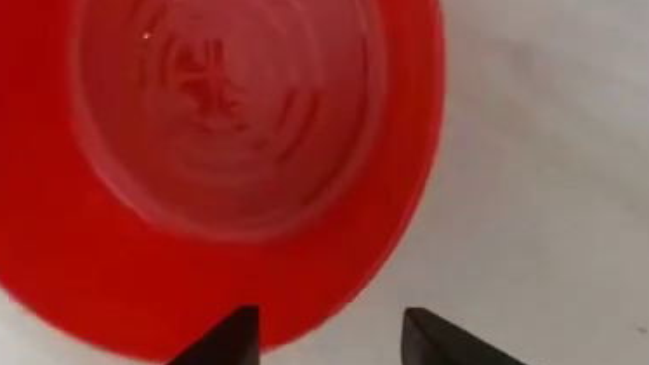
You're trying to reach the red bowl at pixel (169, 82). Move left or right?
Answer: Left.
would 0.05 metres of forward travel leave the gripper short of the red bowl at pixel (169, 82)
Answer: Yes.
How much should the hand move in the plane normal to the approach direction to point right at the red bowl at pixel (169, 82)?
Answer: 0.043 metres to the left and 0.042 metres up.
